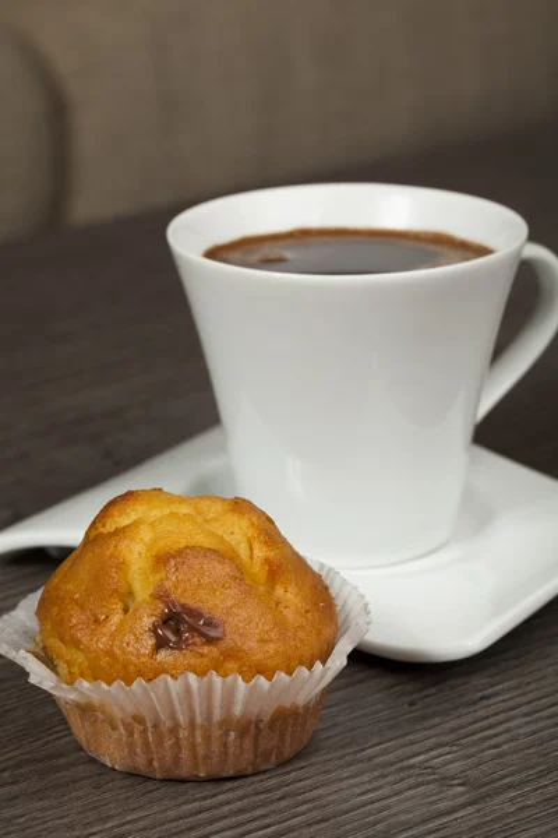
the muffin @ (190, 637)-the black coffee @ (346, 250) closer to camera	The muffin
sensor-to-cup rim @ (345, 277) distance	40.4 cm
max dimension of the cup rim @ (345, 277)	8.1 cm
